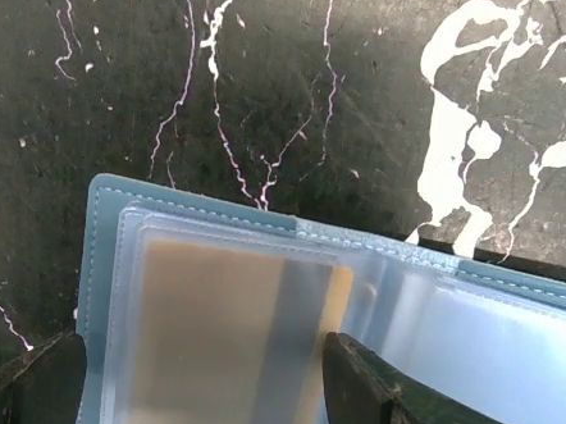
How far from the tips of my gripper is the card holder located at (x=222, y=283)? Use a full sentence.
The card holder located at (x=222, y=283) is located 1.8 centimetres from the end effector's fingertips.
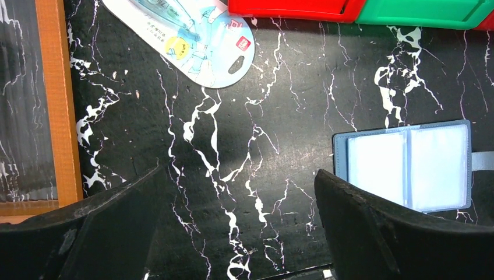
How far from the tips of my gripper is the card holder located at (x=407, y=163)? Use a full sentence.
The card holder located at (x=407, y=163) is located 23.1 centimetres from the end effector's fingertips.
